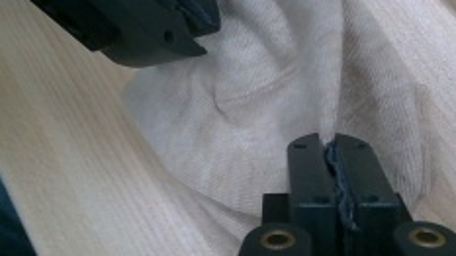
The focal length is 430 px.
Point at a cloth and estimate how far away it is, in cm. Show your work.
Position in the image: (233, 114)
Edge pixels: (181, 181), (387, 42)
Size in pixels = √((387 - 181)² + (181 - 42)²) = 249 px
True size ≈ 8.4 cm
Depth = focal length × true size / size in pixels = 430 × 8.4 / 249 = 14.5 cm
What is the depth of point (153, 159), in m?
0.152
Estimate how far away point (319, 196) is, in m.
0.068
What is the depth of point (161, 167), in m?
0.151
